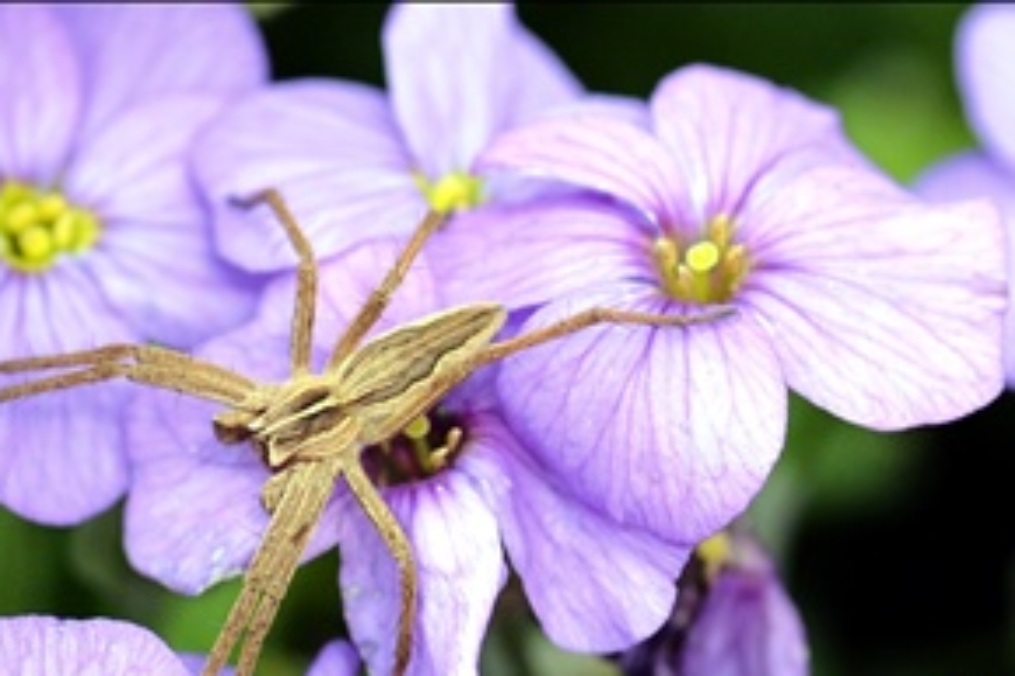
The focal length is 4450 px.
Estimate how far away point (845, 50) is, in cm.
23.3
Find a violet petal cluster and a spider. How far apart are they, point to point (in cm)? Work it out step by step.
Violet petal cluster: at (740, 264), depth: about 17.6 cm
Spider: at (299, 443), depth: about 16.9 cm
Gap across the image: about 1.9 cm
Depth gap = 17.6 - 16.9 = 0.7 cm
Distance = sqrt(gap across the image^2 + depth gap^2) = sqrt(1.9^2 + 0.7^2) = 2.0 cm
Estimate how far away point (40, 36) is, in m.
0.187
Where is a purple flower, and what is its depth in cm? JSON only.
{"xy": [428, 502], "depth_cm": 17.0}
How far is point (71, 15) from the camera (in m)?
0.191
